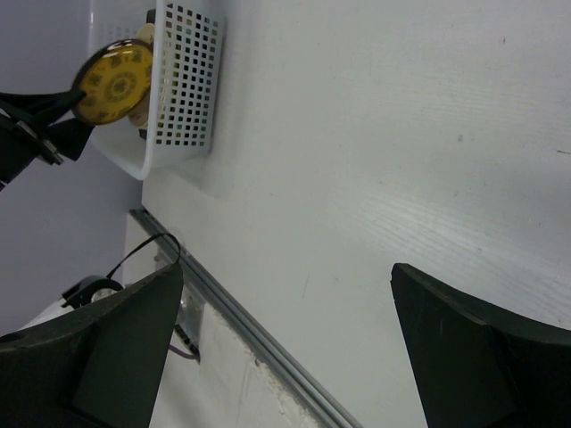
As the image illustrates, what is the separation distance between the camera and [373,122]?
0.299 meters

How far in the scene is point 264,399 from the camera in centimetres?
42.8

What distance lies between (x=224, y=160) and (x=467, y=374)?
441 mm

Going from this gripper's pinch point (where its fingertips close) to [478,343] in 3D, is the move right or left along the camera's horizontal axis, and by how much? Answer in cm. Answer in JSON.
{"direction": "right", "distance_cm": 4.6}

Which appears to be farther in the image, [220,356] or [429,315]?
[220,356]

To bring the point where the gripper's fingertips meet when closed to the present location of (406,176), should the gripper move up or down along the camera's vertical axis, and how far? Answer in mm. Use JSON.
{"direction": "up", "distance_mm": 55}

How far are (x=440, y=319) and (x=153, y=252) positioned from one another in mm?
668

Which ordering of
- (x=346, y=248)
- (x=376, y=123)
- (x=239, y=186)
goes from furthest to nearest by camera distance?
(x=239, y=186) > (x=346, y=248) > (x=376, y=123)

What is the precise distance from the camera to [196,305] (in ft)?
1.839

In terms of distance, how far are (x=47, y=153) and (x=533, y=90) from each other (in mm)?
540

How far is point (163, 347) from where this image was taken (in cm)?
12.6

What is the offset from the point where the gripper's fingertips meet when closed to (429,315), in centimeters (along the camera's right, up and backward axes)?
(4.6, -0.8, 3.9)

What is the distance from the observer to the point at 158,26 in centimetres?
38.3

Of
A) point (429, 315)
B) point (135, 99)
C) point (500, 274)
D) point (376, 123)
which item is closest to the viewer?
point (429, 315)

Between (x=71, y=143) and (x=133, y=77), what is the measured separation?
5.17 inches

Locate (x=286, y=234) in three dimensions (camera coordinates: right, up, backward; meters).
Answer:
(-0.003, -0.021, -0.392)

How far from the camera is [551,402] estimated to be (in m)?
0.061

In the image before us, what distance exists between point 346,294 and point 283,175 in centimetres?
14.9

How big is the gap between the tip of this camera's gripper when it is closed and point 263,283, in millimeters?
289

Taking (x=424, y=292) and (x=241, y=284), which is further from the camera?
(x=241, y=284)

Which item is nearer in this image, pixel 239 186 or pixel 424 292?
pixel 424 292

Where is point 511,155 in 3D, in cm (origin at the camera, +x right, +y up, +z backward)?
(14.1, 3.9, -22.0)

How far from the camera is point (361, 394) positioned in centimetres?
31.9

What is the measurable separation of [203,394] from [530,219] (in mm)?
532

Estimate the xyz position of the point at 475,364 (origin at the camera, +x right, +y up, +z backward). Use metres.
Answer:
(0.044, -0.035, -0.083)

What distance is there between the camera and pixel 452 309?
94 millimetres

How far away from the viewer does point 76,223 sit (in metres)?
0.746
